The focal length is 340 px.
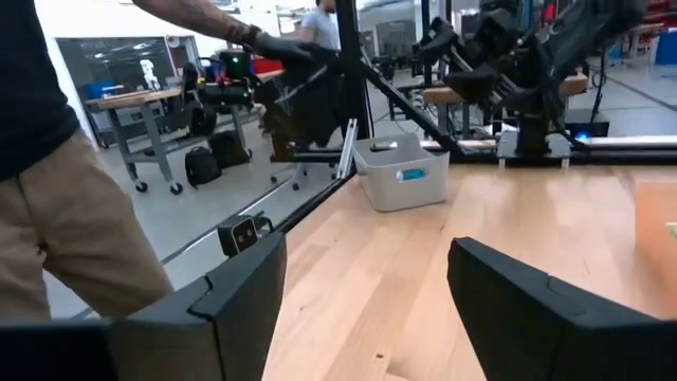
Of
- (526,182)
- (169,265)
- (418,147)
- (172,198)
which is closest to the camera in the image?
(526,182)

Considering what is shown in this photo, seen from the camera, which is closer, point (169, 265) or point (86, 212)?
point (86, 212)

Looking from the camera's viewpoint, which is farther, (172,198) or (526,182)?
(172,198)

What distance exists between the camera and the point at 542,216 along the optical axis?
0.48m

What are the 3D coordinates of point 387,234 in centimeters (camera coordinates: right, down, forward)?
(7.3, 6.7, 49.2)

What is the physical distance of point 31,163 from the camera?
0.46 meters

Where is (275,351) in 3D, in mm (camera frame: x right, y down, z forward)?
(-56, 152, 317)

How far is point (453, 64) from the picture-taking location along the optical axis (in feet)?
1.80

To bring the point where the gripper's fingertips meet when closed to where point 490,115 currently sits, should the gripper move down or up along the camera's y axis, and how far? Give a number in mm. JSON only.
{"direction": "up", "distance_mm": 134}

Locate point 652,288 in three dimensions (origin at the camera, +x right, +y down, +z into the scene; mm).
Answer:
(299, 96, 324)

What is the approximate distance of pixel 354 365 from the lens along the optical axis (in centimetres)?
29.0

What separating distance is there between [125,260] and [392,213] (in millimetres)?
457

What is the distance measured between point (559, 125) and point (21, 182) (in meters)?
0.86

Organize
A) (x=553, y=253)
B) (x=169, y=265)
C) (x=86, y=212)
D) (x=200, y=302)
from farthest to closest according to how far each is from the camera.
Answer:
(x=169, y=265)
(x=86, y=212)
(x=553, y=253)
(x=200, y=302)

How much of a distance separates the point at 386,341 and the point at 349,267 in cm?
13.0

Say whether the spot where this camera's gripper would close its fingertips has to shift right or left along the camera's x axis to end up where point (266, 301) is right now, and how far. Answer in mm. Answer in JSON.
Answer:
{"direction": "left", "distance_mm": 28}

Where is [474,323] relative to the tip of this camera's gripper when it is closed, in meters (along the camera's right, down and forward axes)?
(0.025, 0.016, -0.022)

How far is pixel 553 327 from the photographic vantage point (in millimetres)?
61

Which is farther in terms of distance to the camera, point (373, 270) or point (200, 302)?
point (373, 270)

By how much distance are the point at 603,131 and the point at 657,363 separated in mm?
2643

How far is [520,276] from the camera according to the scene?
0.241 feet

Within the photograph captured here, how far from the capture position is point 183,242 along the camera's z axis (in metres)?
2.34

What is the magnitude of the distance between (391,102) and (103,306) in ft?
2.22

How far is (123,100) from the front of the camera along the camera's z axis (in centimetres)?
311.3

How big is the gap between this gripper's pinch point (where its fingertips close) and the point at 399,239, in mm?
377

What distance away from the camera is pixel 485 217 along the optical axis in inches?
19.64

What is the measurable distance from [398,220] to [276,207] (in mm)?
2248
